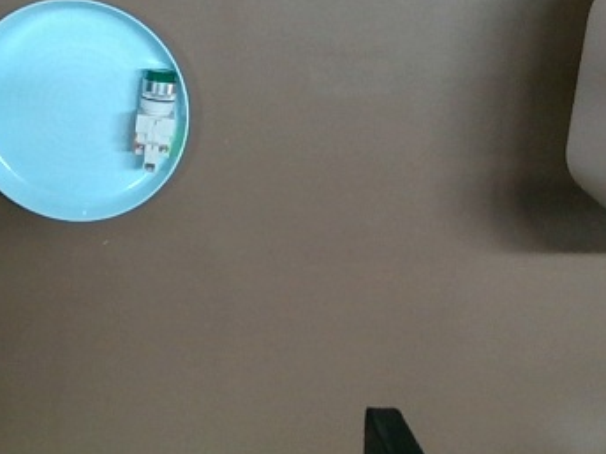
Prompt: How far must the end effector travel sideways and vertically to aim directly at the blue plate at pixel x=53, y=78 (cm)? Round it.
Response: left: 12cm, up: 10cm

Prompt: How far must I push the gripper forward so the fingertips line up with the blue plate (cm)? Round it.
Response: 40cm

